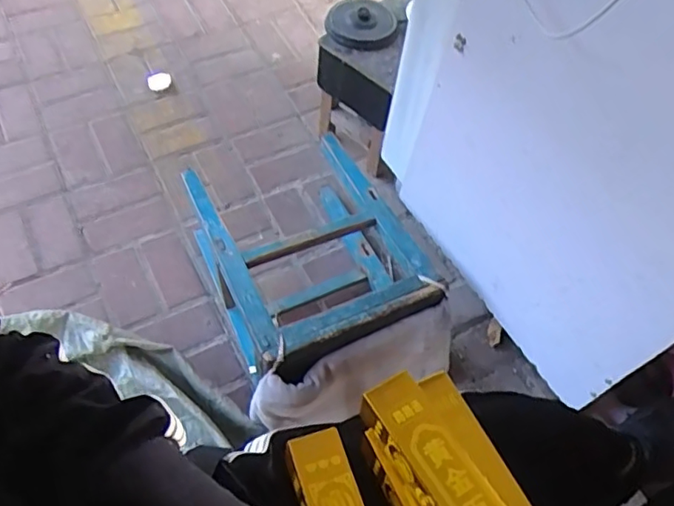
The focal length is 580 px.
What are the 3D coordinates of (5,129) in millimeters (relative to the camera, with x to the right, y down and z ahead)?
(-803, -298, 1391)

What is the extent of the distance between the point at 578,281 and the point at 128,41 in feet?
4.49

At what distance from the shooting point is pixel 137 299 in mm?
1219

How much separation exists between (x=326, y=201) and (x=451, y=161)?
15.75 inches

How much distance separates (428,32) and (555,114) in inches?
11.73

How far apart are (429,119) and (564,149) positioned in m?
0.28

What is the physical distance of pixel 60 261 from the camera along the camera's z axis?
4.101ft

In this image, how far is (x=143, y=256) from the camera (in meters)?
1.28

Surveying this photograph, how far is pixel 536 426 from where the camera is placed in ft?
2.92

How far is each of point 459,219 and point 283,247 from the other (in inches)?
13.16

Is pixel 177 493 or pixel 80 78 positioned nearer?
pixel 177 493

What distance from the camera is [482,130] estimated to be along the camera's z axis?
94.9 centimetres

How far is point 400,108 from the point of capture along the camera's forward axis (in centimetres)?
116.2

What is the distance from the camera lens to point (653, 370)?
1026 millimetres

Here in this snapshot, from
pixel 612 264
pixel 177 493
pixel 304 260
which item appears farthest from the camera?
pixel 304 260

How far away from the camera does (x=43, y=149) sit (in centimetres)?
140.0

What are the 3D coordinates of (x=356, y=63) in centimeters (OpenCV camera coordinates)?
(4.0, -40.9, 128.4)

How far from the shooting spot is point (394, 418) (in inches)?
17.40

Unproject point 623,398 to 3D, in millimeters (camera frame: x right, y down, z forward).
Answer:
(496, 253, 1023)

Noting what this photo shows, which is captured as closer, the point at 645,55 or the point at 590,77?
the point at 645,55

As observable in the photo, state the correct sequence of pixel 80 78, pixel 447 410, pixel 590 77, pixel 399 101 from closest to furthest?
pixel 447 410 → pixel 590 77 → pixel 399 101 → pixel 80 78

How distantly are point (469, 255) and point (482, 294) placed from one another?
0.252 ft

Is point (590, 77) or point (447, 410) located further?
point (590, 77)
